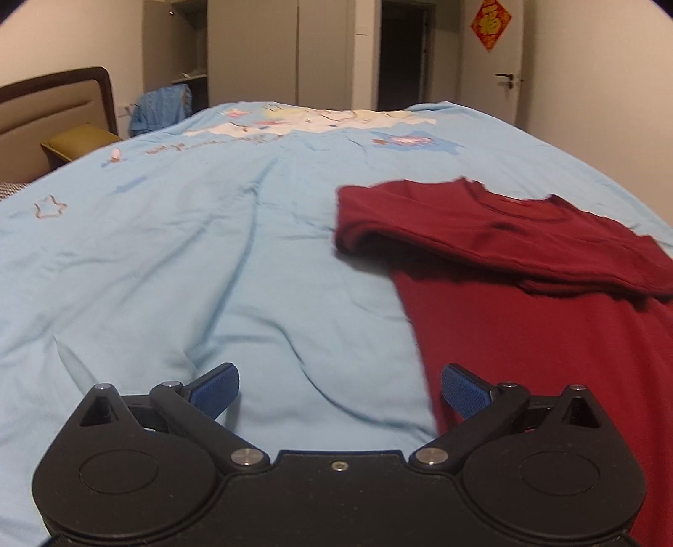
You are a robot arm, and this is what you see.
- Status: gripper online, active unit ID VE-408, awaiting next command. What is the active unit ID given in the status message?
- VE-408
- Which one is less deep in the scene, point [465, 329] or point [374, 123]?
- point [465, 329]
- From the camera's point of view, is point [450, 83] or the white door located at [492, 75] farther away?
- point [450, 83]
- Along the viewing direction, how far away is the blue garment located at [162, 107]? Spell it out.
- six feet
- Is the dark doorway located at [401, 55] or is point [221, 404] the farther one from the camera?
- the dark doorway located at [401, 55]
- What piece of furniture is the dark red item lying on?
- a bed with a light blue sheet
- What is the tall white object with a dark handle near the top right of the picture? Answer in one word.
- door
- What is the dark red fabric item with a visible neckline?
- a partly folded shirt
